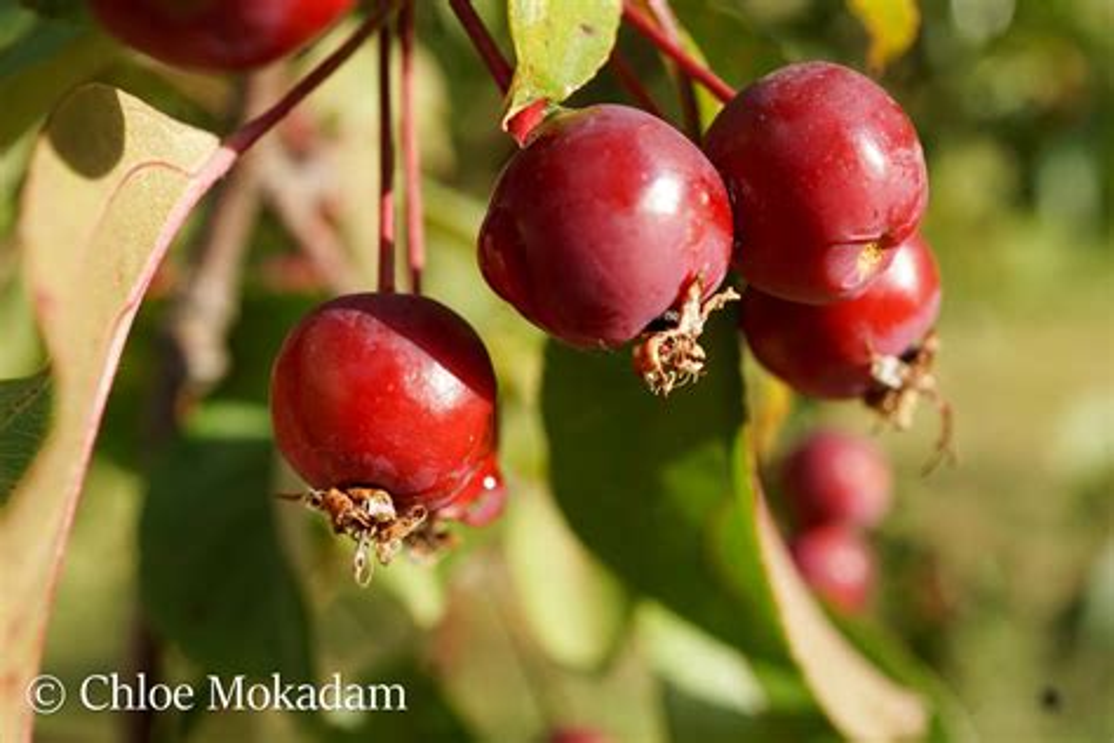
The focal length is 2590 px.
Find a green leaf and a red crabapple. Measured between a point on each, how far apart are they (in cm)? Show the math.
Green leaf: pixel (659, 483), depth ≈ 28.2 cm
Red crabapple: pixel (612, 236), depth ≈ 20.9 cm
Difference across the image ≈ 2.4 cm
Depth difference = 28.2 - 20.9 = 7.3 cm
Distance = √(difference across the image² + depth difference²) = √(2.4² + 7.3²) = 7.7 cm
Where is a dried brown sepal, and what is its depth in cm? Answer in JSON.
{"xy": [367, 523], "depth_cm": 22.5}
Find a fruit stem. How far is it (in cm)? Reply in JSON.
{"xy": [386, 168], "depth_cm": 24.2}
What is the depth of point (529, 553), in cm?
38.7
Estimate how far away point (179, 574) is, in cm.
32.6
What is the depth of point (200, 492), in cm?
33.0
